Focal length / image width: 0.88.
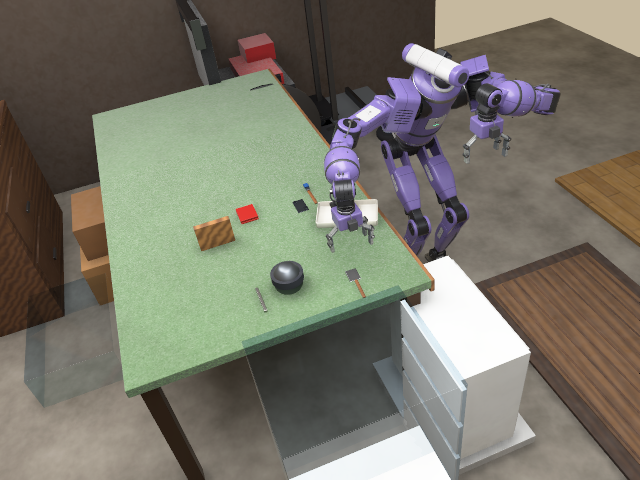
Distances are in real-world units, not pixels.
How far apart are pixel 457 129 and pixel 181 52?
6.897ft

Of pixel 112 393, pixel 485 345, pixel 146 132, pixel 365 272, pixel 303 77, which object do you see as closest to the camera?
pixel 485 345

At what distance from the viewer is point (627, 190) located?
3.478 m

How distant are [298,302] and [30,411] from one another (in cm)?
163.5

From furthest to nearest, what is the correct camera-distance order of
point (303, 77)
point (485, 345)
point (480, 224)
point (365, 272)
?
point (303, 77) > point (480, 224) > point (365, 272) > point (485, 345)

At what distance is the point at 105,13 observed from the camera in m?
3.641

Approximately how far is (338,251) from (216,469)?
3.583 ft

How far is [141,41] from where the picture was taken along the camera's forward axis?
12.528 feet

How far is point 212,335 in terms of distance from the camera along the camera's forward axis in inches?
78.91

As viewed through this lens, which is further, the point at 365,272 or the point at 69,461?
the point at 69,461

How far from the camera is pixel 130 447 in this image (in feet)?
8.398

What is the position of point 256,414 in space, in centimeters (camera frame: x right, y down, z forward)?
(-29.5, 81.0, 261.4)

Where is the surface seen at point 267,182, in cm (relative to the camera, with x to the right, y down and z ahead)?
(-25.1, -27.5, 269.2)

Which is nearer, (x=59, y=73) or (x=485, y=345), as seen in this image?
(x=485, y=345)

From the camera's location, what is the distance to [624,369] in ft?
8.314

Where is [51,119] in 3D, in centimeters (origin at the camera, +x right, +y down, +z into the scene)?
(-186.6, -83.7, 391.3)

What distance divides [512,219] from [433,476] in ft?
6.865

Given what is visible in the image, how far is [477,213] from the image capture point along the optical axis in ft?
11.547

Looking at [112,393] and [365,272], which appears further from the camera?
[112,393]

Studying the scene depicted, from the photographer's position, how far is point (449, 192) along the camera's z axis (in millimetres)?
2799

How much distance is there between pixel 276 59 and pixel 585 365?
9.750 ft

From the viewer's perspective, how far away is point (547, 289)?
2941 mm

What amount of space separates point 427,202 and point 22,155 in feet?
8.399
